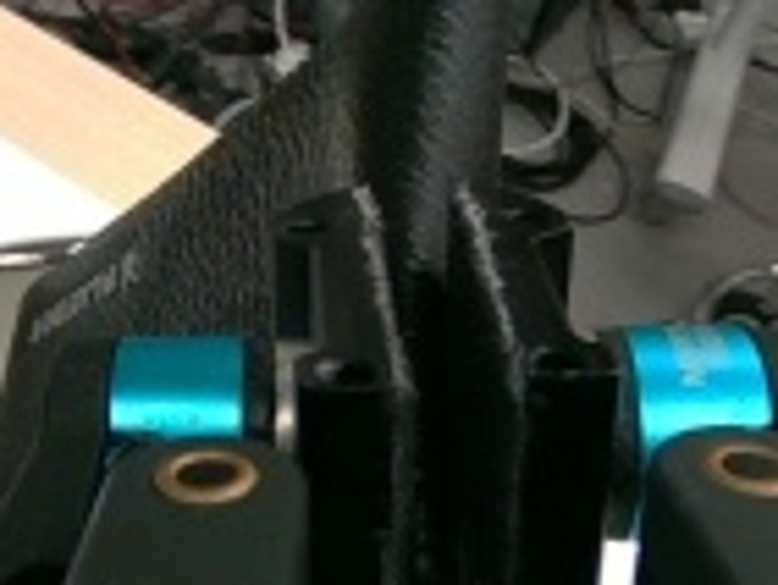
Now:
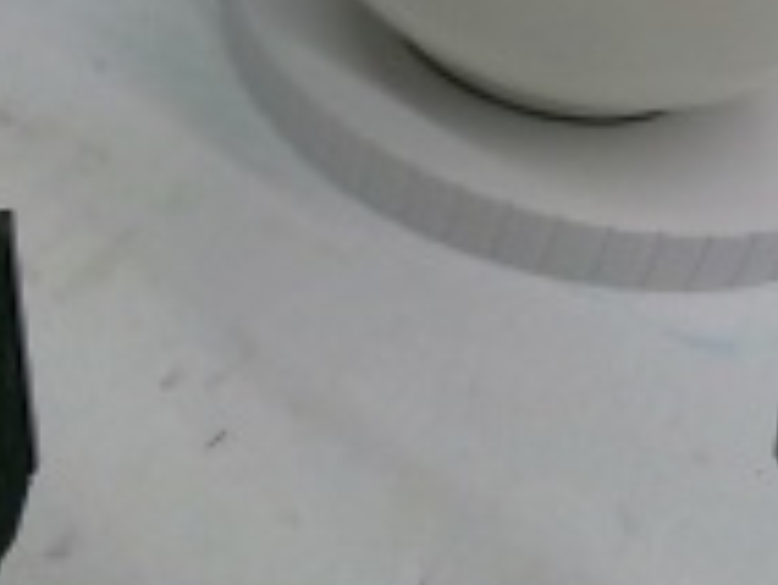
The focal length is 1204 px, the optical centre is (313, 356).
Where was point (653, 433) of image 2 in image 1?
out of view
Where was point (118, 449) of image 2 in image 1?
out of view
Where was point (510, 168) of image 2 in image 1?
out of view
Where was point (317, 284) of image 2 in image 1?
out of view
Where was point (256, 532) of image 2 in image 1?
out of view
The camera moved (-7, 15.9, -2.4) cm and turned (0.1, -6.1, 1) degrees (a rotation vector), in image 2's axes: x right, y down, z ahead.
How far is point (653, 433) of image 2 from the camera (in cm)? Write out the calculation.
Same point in image 1: out of view, so can't triangulate
Estimated depth: about 21.4 cm
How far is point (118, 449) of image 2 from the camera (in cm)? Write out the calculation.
Same point in image 1: out of view, so can't triangulate
Estimated depth: about 19.7 cm
